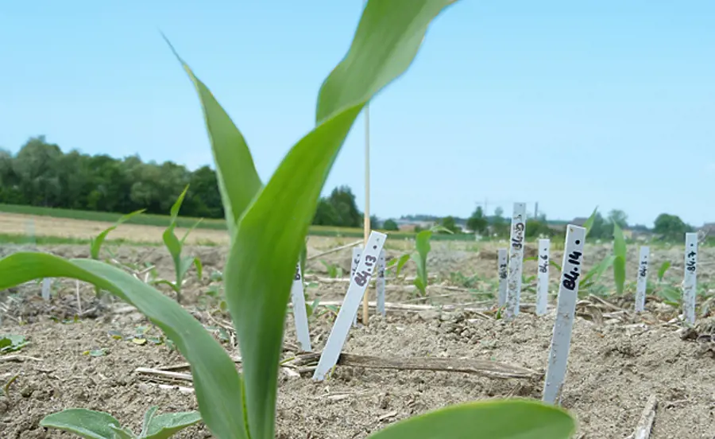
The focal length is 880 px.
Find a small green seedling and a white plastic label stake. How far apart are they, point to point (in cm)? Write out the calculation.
Small green seedling: at (177, 249), depth: about 100.7 cm
White plastic label stake: at (565, 313), depth: about 58.9 cm
Gap across the image: about 34.6 cm
Depth gap = 100.7 - 58.9 = 41.8 cm
Straight-line distance = sqrt(gap across the image^2 + depth gap^2) = sqrt(34.6^2 + 41.8^2) = 54.3 cm
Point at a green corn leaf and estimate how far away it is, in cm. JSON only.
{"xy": [227, 154], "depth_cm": 41.6}
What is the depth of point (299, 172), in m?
0.388
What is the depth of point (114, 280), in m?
0.413
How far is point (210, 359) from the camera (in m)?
0.427
